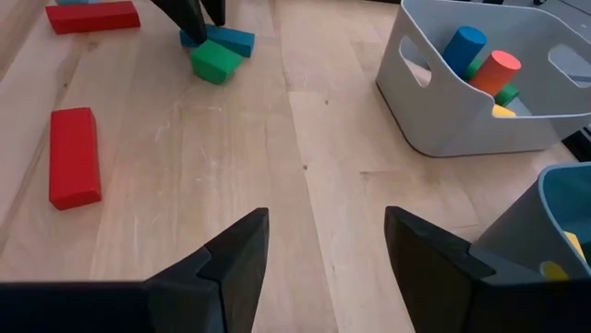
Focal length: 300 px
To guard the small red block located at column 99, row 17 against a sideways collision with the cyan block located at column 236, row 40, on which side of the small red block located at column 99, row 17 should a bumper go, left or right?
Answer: right
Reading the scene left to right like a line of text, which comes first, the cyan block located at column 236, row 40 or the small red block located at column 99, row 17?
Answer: the small red block
